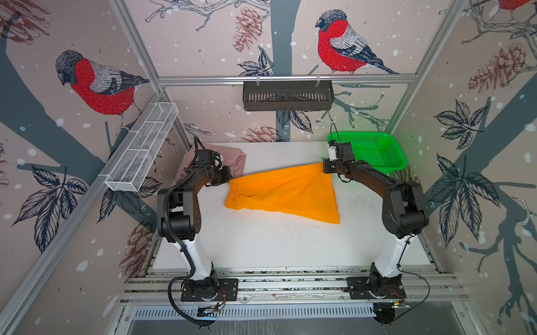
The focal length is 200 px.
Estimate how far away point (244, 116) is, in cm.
112.8
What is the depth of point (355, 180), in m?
0.71
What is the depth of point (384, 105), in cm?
107.5
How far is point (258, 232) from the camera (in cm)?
88.6
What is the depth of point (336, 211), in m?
0.92
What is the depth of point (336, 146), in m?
0.81
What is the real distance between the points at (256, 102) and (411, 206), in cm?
71.5
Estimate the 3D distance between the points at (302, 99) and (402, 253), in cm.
79.1
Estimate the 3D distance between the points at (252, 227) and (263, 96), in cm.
59.9
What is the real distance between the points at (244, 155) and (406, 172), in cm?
86.5
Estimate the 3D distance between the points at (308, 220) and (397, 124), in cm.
73.3
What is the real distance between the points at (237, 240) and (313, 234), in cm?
33.3
